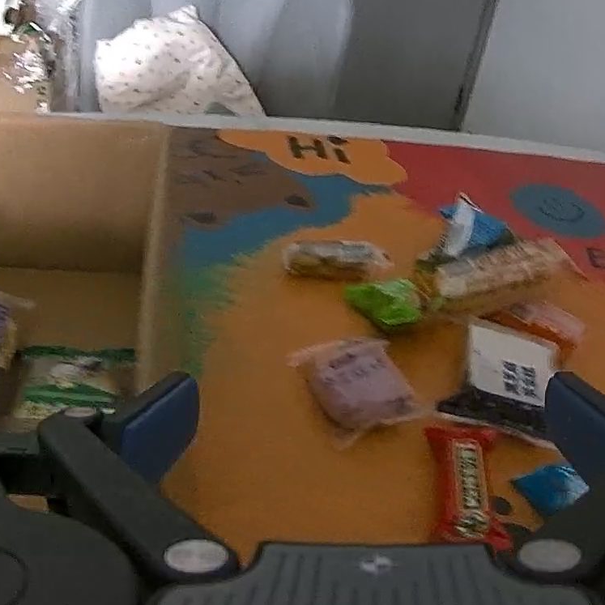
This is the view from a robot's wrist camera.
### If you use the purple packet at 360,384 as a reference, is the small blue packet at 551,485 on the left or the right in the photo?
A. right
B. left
A

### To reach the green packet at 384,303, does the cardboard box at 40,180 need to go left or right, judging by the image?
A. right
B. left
A

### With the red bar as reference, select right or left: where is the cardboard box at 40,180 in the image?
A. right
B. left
B

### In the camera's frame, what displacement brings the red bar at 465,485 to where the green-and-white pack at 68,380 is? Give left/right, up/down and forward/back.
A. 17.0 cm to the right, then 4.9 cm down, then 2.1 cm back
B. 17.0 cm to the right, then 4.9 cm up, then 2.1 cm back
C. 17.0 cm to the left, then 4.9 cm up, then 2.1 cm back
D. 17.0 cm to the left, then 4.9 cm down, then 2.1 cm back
C

